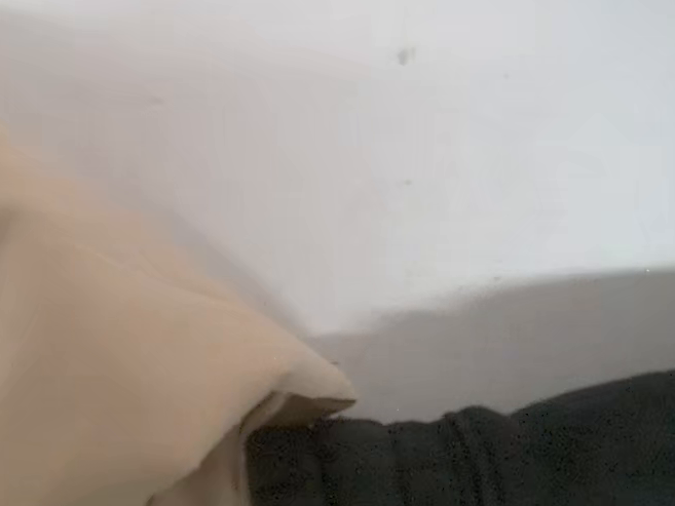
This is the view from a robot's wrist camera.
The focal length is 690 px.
**Question:** Going by depth from the camera, is the spot at pixel (613, 459) the nearer one relative to the spot at pixel (195, 197)?
**Answer:** Yes.

**Question:** I'm wondering how far the spot at pixel (195, 197) is from the spot at pixel (291, 114). Measure in cm. Leave out the unit.
**Answer:** 3.1

**Question:** Compute the depth of the spot at pixel (291, 114) in camera coordinates. Measure in cm. Leave out the unit.
**Answer:** 18.8

